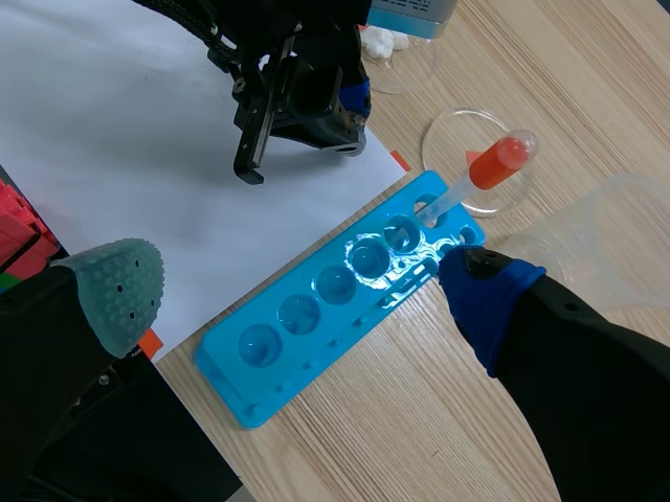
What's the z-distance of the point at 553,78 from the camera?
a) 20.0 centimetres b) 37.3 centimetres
b) 37.3 centimetres
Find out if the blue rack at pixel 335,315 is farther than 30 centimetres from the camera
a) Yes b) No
b) No
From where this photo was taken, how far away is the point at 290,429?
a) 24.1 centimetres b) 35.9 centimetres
a) 24.1 centimetres
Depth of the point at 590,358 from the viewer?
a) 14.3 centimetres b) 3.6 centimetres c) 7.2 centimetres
c) 7.2 centimetres
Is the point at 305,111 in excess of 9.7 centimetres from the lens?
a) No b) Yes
b) Yes
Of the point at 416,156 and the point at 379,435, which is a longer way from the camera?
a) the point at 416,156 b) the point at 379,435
a) the point at 416,156
